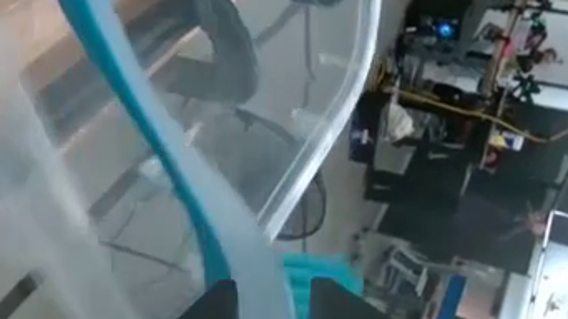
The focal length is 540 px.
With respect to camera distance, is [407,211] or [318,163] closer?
[318,163]

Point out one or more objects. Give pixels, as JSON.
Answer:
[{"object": "long handle", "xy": [117, 58]}]

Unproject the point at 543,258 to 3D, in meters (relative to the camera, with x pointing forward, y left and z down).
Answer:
(4.588, -2.116, 0.821)

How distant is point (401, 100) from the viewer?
177.24 inches

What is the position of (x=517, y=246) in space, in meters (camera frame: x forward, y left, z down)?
(4.571, -1.895, 0.725)

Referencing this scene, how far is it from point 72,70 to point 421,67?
462.4 centimetres

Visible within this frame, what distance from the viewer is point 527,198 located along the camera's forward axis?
4.473 metres

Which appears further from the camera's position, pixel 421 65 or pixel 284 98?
pixel 421 65

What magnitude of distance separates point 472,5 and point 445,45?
354mm

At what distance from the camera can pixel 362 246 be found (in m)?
5.415

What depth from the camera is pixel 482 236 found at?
465.9 cm

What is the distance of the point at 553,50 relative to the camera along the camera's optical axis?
184.07 inches

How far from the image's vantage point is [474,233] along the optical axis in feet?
15.327

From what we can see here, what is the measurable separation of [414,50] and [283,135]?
15.173 ft

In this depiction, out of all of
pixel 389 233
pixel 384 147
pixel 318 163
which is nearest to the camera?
pixel 318 163

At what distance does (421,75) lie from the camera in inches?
184.05

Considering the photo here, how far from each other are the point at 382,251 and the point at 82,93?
17.051 feet

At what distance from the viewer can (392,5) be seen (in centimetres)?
422.8
